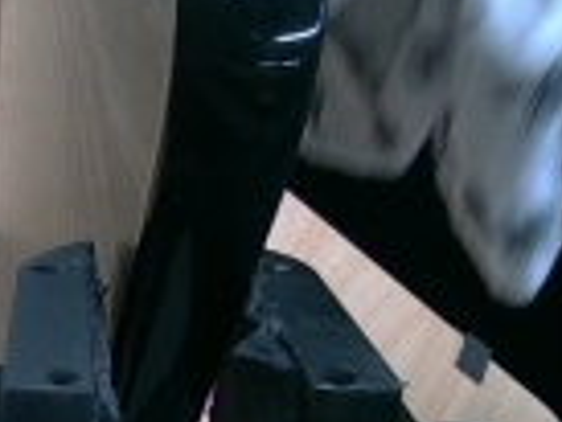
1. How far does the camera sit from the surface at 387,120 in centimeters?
18.9 centimeters
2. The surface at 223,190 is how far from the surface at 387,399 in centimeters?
2.4 centimeters
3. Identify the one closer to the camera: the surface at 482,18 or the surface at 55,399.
the surface at 55,399
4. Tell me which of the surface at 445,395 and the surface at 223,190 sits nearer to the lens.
the surface at 223,190
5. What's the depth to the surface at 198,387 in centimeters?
9.2 centimeters
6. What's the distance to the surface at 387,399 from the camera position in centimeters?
8.2 centimeters
